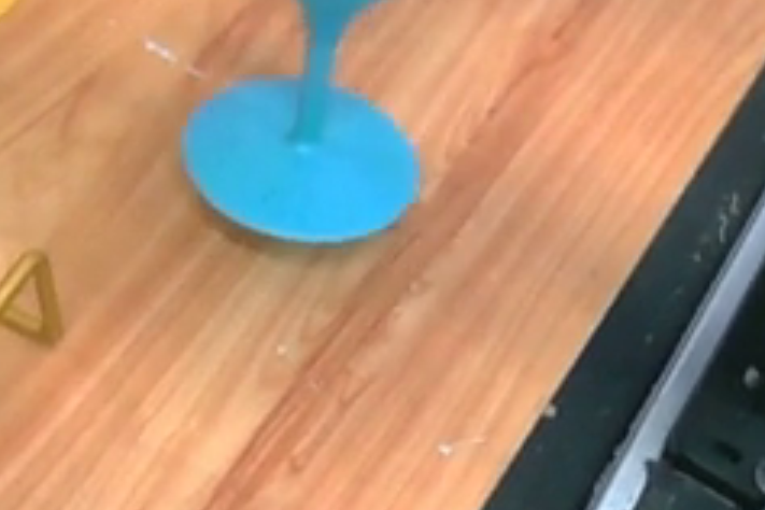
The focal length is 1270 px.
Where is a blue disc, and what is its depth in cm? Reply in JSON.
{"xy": [330, 192], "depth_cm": 39.6}
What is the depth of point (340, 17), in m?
0.342
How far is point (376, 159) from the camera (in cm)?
40.7
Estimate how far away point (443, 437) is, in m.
0.394
